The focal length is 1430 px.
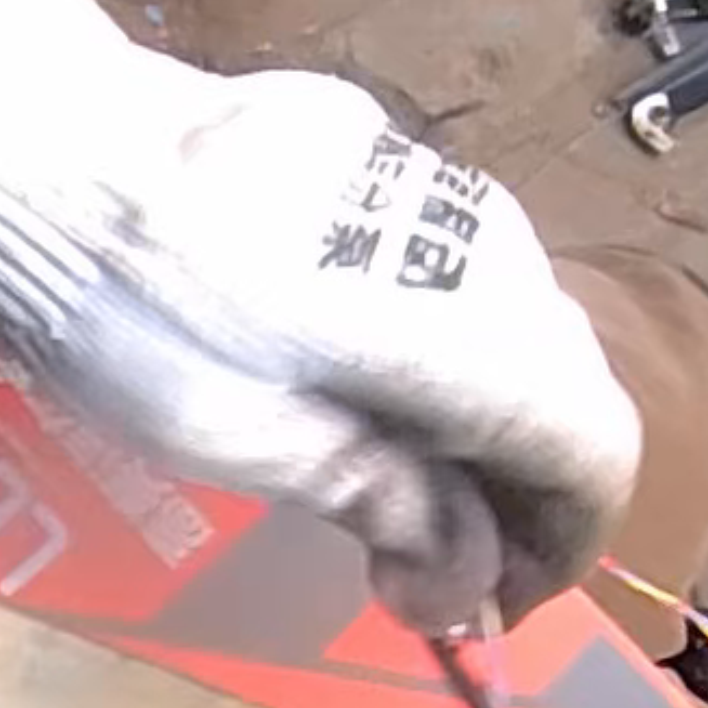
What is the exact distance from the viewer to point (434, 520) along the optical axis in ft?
0.823

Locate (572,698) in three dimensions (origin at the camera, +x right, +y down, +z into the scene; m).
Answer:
(0.052, 0.081, 0.333)

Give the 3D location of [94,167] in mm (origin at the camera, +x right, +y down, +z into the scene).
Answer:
(-42, -31, 241)

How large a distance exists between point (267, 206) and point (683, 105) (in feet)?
2.528

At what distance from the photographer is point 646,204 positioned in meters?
0.940

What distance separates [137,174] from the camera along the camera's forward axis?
0.785 feet

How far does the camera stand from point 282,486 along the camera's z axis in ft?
0.820

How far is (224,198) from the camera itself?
0.235 meters

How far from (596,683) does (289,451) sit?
128 mm

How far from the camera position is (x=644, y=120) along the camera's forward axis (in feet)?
3.128

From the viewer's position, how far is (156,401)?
0.240 meters

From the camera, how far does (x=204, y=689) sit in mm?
336

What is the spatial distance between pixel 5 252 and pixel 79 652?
12.9 centimetres

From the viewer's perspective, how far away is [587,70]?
979 millimetres

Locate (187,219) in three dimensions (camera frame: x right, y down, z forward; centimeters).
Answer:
(-2.6, -2.2, 23.4)

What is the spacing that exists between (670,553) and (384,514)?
186 mm
